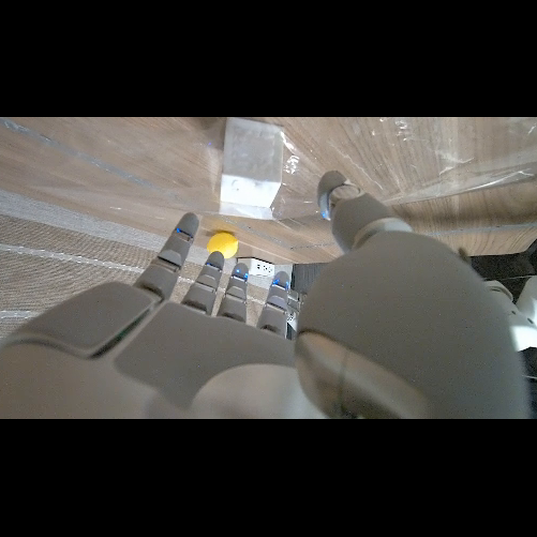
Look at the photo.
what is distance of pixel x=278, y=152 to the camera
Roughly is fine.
9 inches
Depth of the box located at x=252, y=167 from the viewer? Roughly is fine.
8 inches
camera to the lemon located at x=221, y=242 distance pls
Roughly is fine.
21 inches
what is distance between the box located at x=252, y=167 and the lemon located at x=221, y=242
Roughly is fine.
13 inches
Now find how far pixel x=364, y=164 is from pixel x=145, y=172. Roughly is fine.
10 inches
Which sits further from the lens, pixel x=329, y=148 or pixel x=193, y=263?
pixel x=193, y=263
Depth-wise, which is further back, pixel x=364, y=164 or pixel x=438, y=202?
pixel x=438, y=202
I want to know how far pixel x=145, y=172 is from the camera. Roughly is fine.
11 inches
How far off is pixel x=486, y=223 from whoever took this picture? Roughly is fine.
17 inches
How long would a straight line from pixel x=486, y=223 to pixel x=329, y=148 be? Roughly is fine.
14 inches
